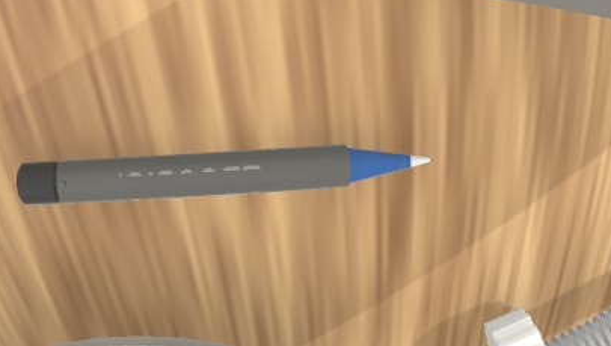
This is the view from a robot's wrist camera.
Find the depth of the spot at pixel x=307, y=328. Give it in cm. Roughly 20.6 cm.
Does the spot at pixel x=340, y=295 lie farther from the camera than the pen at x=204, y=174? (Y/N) Y.
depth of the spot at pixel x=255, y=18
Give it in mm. Roughly 145 mm.
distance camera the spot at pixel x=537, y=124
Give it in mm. Roughly 177 mm.
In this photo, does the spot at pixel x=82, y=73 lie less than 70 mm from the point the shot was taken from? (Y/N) N.
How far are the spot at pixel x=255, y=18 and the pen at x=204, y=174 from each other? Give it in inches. Roughly 1.5 in.
